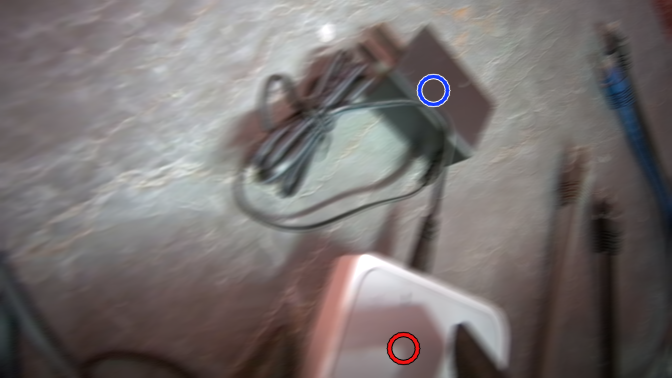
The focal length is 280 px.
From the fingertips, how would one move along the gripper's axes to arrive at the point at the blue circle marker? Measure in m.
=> Right by 0.027 meters, up by 0.066 meters, forward by 0.058 meters.
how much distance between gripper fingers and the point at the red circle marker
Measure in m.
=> About 0.011 meters.
